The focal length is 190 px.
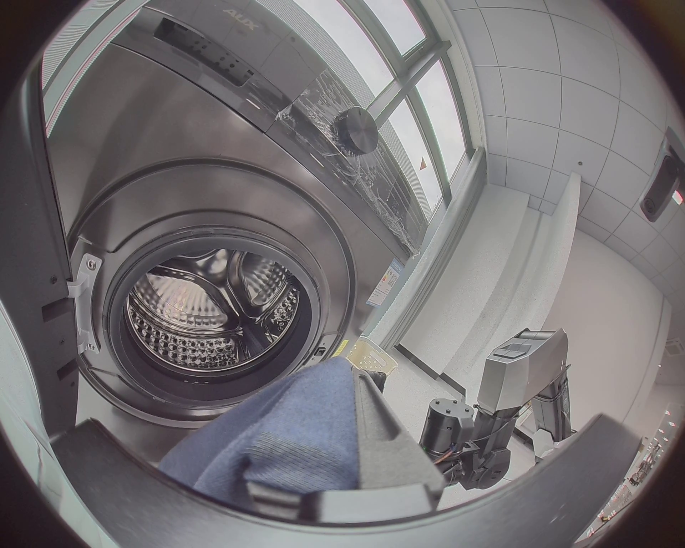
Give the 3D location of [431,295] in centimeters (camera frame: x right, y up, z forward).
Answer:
(118.2, -30.2, 232.0)

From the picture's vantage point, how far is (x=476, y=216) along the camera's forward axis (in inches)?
87.58

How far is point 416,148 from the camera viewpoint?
1.318 meters

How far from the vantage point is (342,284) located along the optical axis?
31.5cm

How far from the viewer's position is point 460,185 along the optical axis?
6.041 ft

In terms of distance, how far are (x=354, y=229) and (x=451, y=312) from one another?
7.859 feet

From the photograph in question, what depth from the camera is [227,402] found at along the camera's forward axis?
261 mm

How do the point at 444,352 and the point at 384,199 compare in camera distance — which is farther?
the point at 444,352

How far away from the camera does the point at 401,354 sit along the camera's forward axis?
226.0 cm

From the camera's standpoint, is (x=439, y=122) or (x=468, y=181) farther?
(x=468, y=181)

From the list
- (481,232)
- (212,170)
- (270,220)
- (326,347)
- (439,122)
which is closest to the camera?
(212,170)

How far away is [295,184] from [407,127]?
150.5 centimetres

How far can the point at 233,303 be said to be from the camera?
1.634 ft

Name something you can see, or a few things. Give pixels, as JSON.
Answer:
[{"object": "cloth", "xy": [286, 434]}]

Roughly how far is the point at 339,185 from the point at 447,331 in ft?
8.112

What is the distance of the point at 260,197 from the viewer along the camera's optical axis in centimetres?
18.0

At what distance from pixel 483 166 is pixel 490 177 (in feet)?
1.179

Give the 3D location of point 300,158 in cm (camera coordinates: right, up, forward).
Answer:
(-4.5, 12.3, 17.5)
